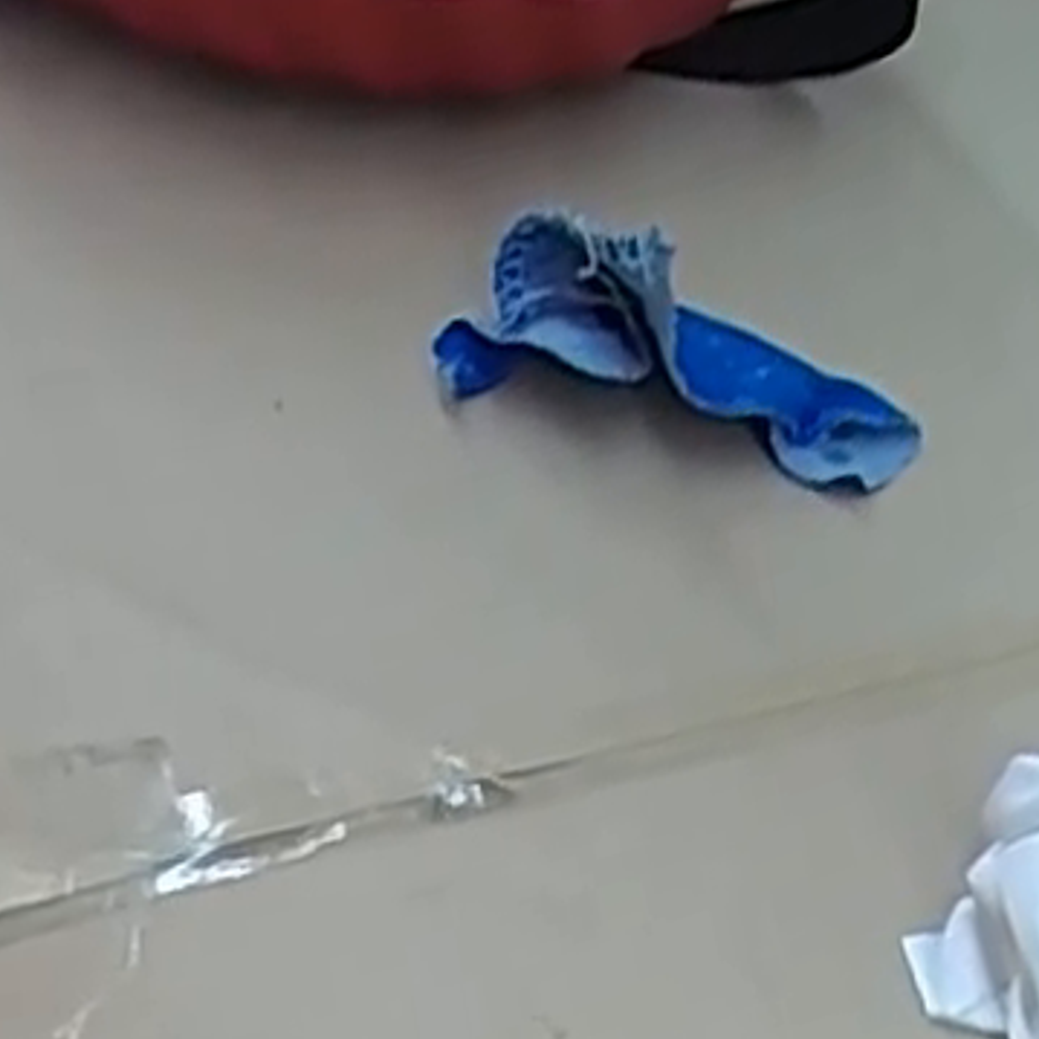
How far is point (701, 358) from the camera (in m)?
0.38
